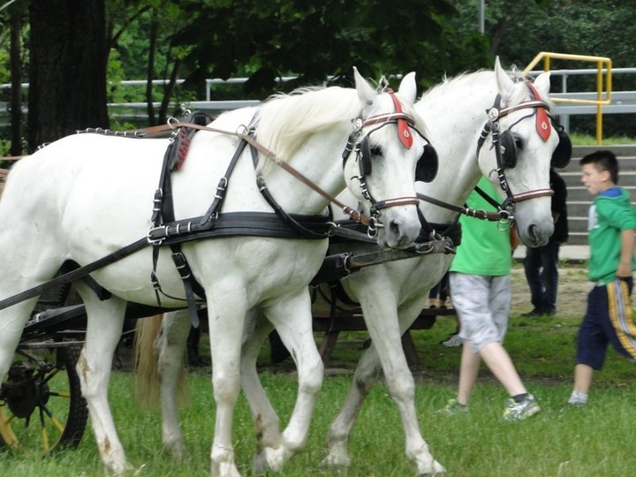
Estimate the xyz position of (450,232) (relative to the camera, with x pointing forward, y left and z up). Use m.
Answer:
(10.92, -0.70, 0.03)

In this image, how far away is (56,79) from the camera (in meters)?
17.7

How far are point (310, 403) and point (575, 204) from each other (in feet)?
75.6

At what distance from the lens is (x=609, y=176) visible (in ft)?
43.4

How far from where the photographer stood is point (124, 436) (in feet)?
39.1

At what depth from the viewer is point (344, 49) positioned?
17.6m

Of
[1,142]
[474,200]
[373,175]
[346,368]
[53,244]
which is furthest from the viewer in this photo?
[1,142]

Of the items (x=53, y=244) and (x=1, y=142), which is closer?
(x=53, y=244)

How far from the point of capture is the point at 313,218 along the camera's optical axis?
9.37m

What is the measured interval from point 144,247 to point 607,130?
3565 cm

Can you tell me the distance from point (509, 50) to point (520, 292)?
21.3m

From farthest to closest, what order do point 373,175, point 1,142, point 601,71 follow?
point 601,71 → point 1,142 → point 373,175

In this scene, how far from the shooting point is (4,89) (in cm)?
3621

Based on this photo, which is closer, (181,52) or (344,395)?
(344,395)

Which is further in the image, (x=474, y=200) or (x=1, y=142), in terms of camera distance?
(x=1, y=142)

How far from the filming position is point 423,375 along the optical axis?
17.2 meters

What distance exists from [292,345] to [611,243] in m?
4.24

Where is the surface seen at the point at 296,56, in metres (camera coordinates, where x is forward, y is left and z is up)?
(17.74, 0.19, 1.57)

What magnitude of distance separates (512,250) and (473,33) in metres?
5.14

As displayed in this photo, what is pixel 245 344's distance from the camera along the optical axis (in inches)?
419

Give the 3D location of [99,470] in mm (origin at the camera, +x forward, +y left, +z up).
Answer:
(10293, 1095, -1161)

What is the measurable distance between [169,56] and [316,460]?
1492cm

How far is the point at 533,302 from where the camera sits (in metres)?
23.1
